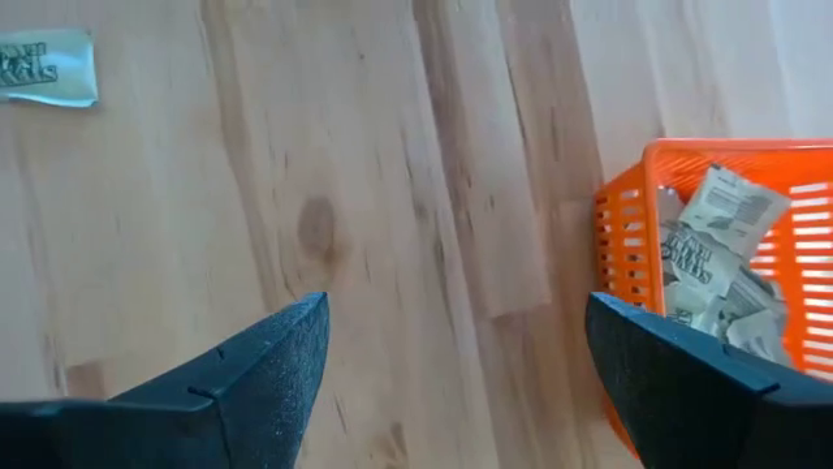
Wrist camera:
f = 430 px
To be in line with the lone sachet, the fingertips should slide 169 mm left.
Looking down the gripper's axis, the fingertips are behind the lone sachet by 93 mm.
